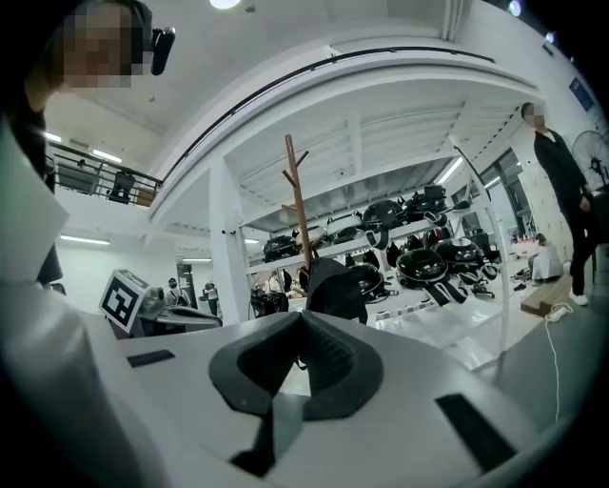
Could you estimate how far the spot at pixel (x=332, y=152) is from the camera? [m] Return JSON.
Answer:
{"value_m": 1.99}
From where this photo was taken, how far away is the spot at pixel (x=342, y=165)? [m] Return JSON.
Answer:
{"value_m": 2.34}
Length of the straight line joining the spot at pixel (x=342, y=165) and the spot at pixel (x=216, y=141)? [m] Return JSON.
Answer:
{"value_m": 1.98}
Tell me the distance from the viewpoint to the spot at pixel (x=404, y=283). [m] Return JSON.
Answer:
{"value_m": 0.93}
